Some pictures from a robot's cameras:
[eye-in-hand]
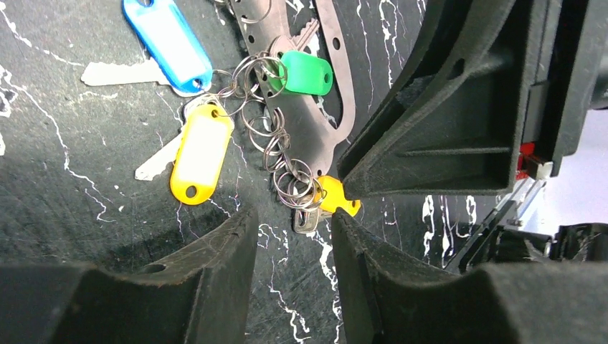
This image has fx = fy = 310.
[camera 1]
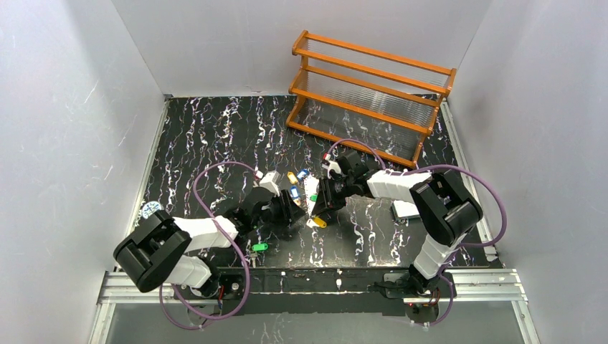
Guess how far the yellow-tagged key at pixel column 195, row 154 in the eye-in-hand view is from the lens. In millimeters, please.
roughly 145 millimetres

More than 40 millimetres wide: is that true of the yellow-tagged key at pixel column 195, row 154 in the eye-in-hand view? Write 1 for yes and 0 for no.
0

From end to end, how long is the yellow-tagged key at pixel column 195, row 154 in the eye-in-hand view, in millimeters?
roughly 50 millimetres

